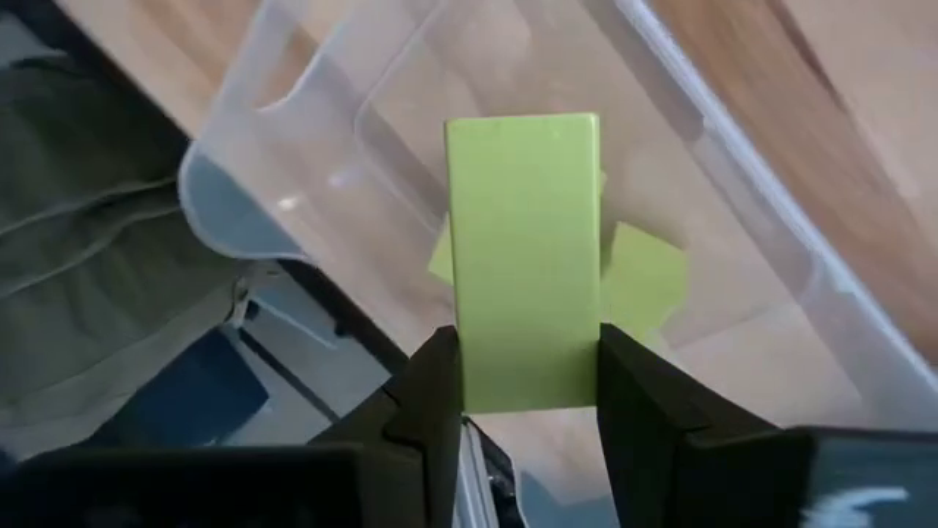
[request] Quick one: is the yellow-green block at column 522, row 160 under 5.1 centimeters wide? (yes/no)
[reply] Yes.
